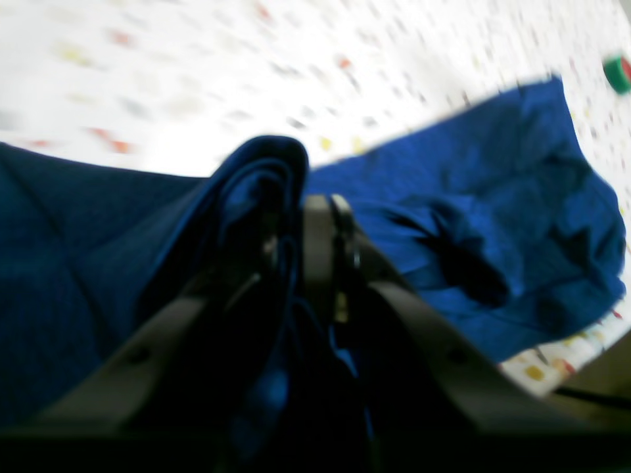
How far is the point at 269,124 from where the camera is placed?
0.210 metres

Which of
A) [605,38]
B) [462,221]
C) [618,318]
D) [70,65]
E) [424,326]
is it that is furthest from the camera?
[605,38]

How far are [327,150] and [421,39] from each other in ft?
0.481

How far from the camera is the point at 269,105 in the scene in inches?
8.37

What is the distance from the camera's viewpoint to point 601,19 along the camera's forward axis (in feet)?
1.569

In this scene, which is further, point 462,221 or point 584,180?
point 584,180

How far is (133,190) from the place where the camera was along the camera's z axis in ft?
0.508

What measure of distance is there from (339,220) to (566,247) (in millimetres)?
254

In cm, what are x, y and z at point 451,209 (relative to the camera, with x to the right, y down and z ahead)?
(8.1, -1.6, 21.7)

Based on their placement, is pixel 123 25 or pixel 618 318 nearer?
pixel 123 25

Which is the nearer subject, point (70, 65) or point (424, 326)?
point (424, 326)

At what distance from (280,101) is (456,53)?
186 millimetres

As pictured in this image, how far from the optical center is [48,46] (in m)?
0.162

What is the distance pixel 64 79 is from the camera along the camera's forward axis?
0.532ft

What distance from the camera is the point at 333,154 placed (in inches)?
8.98

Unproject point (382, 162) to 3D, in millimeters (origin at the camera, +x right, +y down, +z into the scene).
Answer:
(43, -48, 234)

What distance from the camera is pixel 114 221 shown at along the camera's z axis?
147mm

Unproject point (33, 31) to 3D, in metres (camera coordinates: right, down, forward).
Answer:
(-0.131, -0.095, 0.160)

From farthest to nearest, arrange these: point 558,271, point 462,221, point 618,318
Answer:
point 618,318 > point 558,271 > point 462,221

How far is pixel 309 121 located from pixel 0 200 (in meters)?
0.161

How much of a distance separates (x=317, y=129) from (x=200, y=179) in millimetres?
86

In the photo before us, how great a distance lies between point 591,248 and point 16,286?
0.372 metres

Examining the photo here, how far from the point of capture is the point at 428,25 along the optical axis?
30.1 cm
